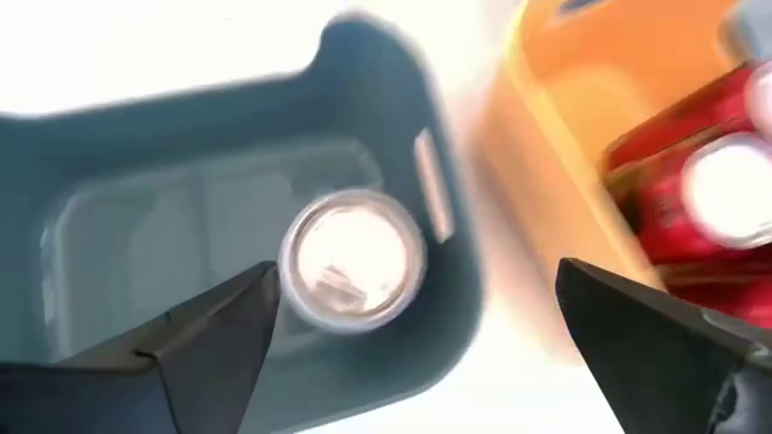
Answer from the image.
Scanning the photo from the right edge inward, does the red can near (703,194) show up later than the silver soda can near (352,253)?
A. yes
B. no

B.

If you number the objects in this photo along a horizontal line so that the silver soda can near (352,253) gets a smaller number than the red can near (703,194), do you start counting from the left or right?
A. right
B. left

B.

